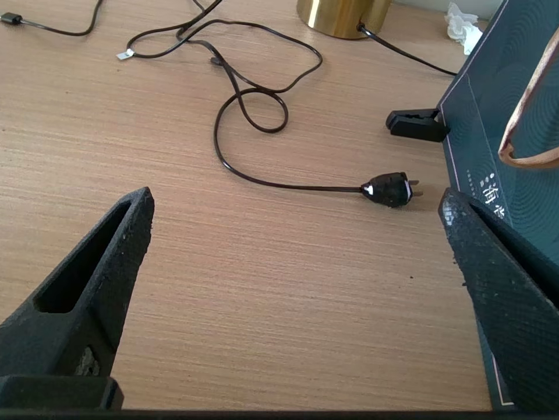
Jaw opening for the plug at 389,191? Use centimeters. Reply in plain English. Width-wise, the plug at 389,191 comes in at 3.4cm.
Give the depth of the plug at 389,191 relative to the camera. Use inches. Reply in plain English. From where the picture was taken, the plug at 389,191 is about 14.4in away.
